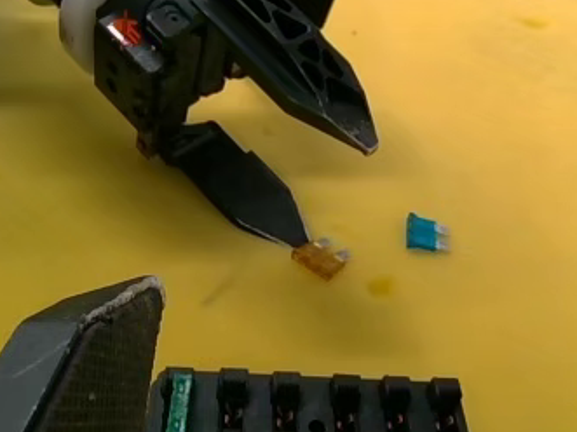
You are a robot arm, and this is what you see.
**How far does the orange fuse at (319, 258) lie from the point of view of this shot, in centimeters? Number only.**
27.1

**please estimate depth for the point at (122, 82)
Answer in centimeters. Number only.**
26.2

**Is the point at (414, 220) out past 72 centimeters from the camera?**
no

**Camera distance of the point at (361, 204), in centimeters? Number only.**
30.2

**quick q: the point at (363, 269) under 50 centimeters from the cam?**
yes

